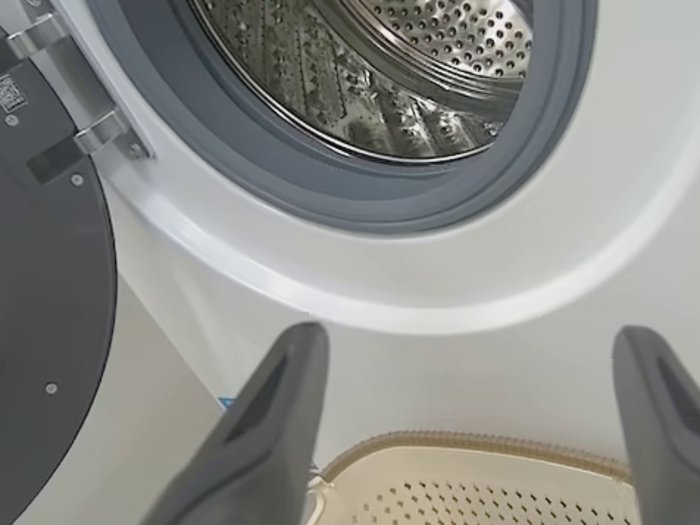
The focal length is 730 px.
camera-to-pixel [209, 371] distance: 719 mm
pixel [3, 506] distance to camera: 544 mm
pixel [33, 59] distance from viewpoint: 537 mm
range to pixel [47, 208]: 541 mm
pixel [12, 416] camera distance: 537 mm
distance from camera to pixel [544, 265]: 471 mm
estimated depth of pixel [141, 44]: 526 mm
